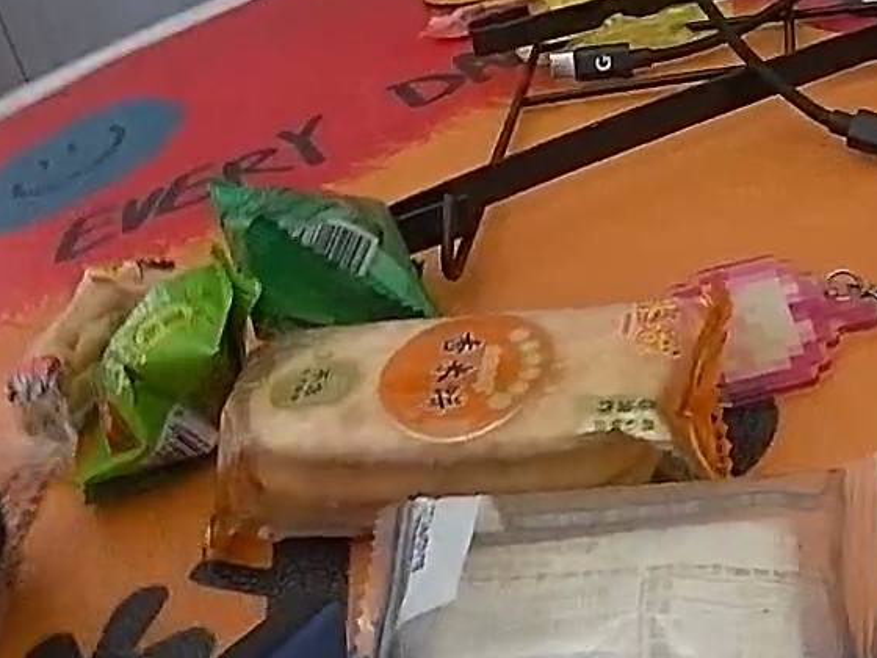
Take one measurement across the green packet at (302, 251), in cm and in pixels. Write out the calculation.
Real span ≈ 3.6 cm
Edges: (231, 258), (403, 242)
Span in the image = √((403 - 231)² + (258 - 242)²) = 173 px
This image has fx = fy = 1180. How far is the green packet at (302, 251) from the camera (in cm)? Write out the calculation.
Depth = focal length × real span / span in the image = 1180 × 3.6 / 173 = 24.6 cm
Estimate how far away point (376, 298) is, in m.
0.230
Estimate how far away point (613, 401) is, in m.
0.191
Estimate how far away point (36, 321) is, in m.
0.309
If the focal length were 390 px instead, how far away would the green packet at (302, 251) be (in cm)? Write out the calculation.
Depth = focal length × real span / span in the image = 390 × 3.6 / 173 = 8.1 cm
